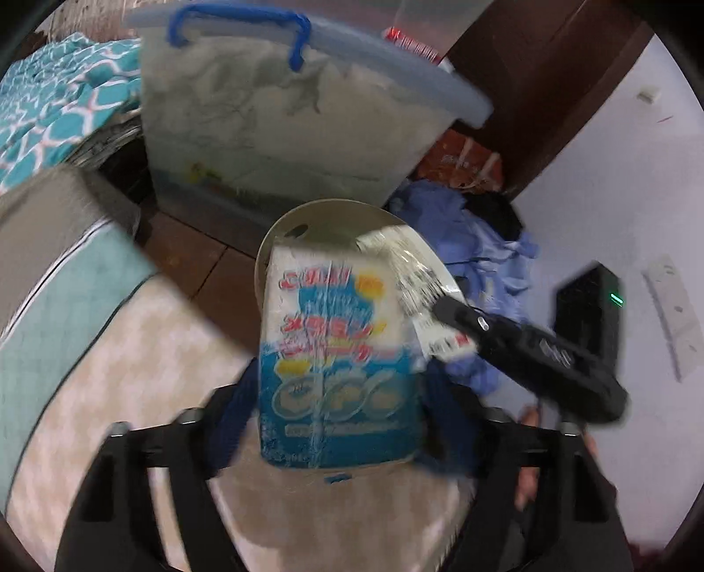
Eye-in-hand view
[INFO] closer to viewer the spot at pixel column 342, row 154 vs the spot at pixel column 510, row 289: The spot at pixel column 342, row 154
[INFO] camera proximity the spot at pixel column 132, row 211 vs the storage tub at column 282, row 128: The storage tub at column 282, row 128
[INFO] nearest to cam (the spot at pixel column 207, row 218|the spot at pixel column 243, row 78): The spot at pixel column 243, row 78
